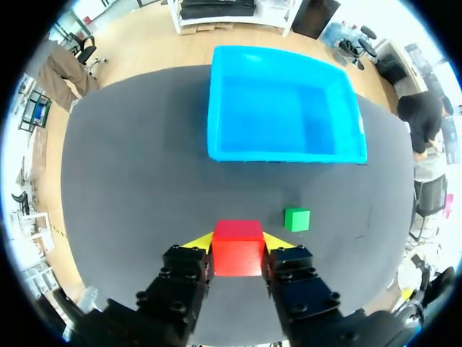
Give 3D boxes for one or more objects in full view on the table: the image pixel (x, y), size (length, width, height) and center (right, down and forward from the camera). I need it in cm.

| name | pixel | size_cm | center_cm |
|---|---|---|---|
| green cube | [297, 219] | [3.2, 3.2, 2.9] | [9.8, 6.8, 20.7] |

